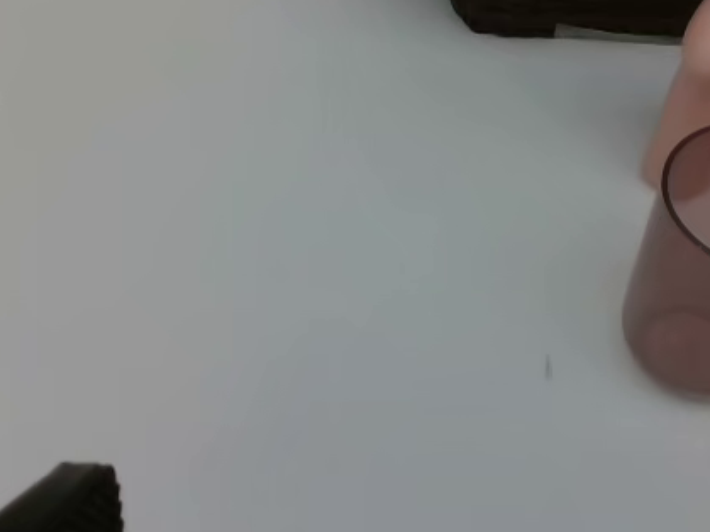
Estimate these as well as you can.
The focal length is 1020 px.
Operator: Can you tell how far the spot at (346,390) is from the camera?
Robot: about 40.9 cm
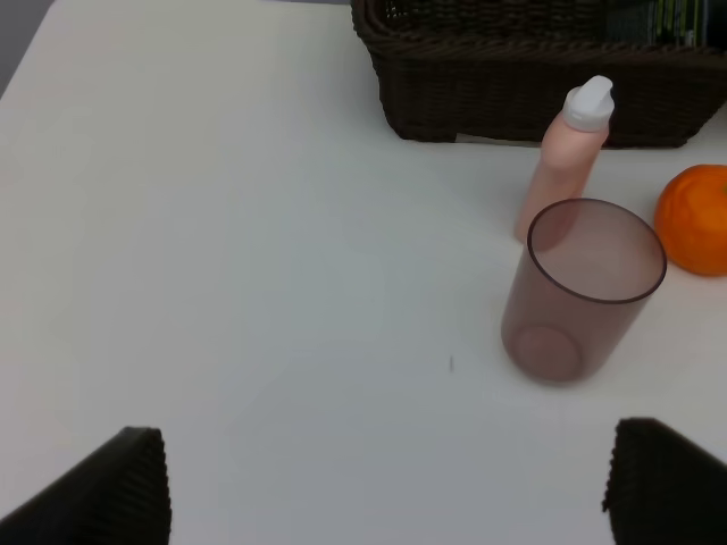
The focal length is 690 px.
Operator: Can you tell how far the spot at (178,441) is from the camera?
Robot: about 38.0 cm
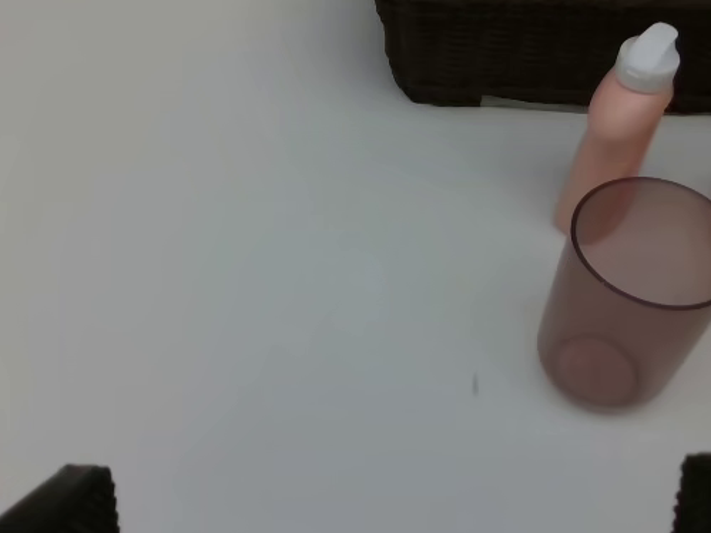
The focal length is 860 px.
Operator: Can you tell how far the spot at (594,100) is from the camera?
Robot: about 41.7 cm
